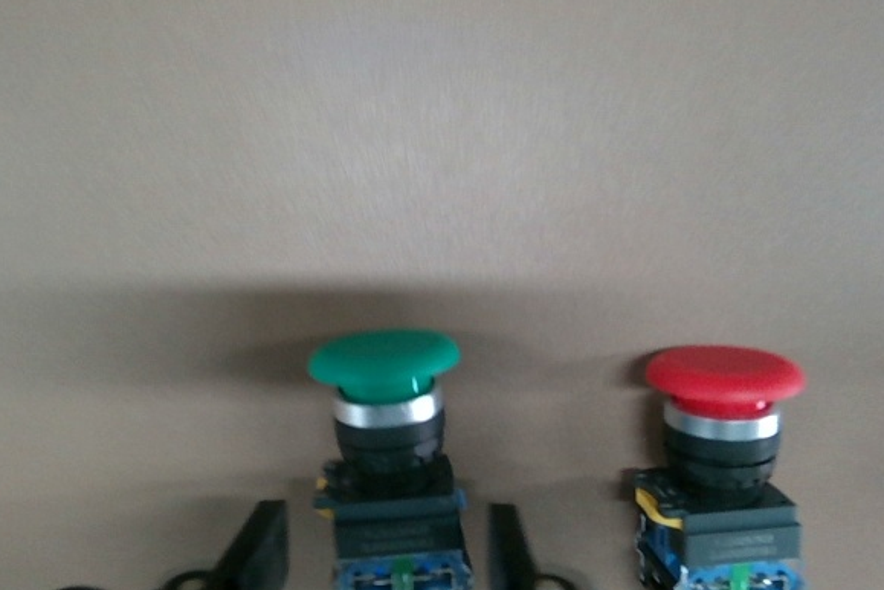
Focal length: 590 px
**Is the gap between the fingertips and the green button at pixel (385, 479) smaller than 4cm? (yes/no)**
yes

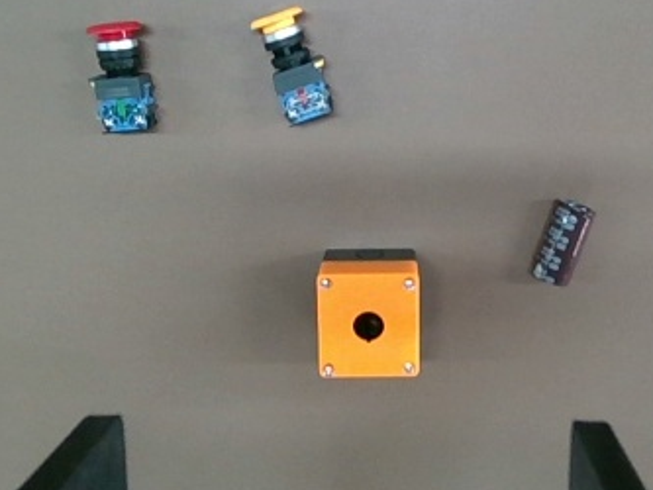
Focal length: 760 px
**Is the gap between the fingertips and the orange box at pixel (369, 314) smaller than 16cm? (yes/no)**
no

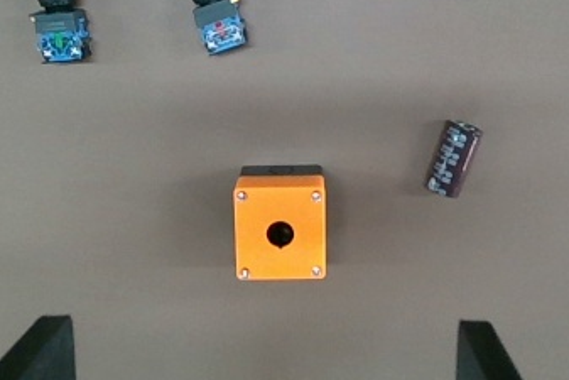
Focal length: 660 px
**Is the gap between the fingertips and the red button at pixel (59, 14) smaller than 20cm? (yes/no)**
no

